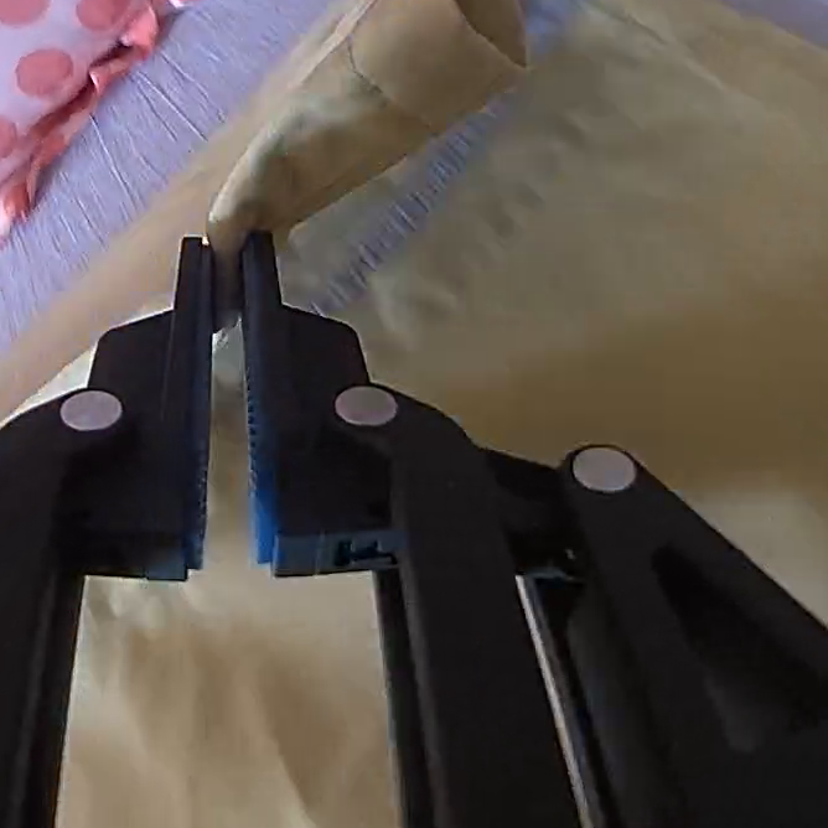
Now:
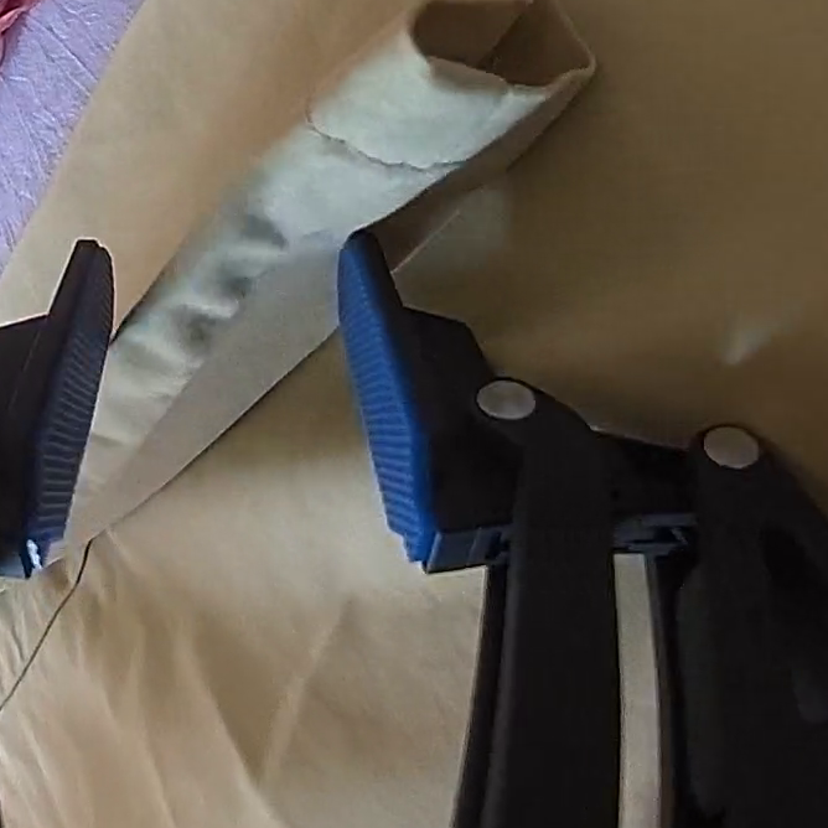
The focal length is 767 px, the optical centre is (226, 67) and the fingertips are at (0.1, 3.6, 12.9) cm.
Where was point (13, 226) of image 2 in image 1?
[81, 260]
